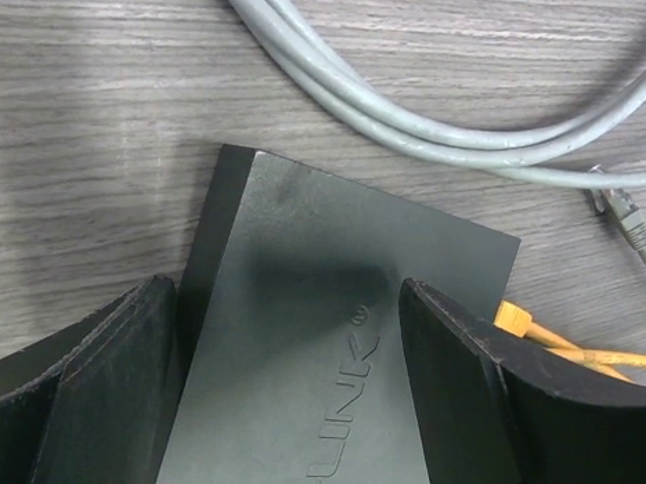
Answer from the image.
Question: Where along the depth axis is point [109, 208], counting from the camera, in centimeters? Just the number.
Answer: 14.0

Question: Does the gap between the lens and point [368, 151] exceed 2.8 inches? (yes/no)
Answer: Yes

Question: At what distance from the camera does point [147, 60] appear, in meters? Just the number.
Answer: 0.137

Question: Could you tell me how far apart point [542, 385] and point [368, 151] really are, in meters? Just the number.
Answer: 0.111

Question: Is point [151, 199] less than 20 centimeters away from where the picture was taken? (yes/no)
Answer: Yes

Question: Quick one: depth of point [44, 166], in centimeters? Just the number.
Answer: 13.0

